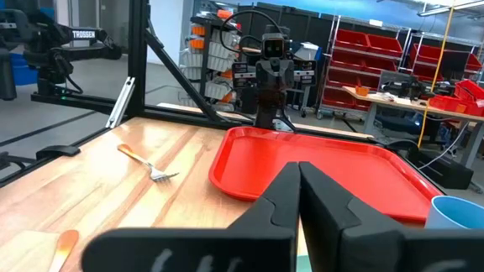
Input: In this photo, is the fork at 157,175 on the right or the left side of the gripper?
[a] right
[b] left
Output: [b]
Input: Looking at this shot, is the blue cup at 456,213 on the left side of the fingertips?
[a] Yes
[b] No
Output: [b]
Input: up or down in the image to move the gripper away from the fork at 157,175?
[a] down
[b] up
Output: [b]
